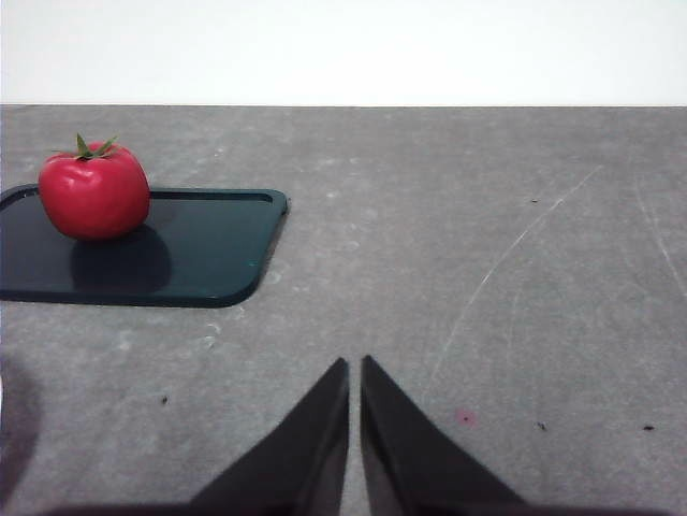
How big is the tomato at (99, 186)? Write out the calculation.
Real size ≈ 7.5 cm
Opposite edges: (52, 222), (135, 159)
Apparent size = √((135 − 52)² + (222 − 159)²) = 104 px
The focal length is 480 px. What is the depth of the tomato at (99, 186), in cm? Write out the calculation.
Distance = focal length × real size ÷ apparent size = 480 × 7.5 ÷ 104 = 34.6 cm
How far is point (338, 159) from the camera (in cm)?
52.6
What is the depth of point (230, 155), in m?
0.539
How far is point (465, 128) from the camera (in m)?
0.602
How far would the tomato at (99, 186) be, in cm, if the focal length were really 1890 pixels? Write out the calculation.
Distance = focal length × real size ÷ apparent size = 1890 × 7.5 ÷ 104 = 136.3 cm
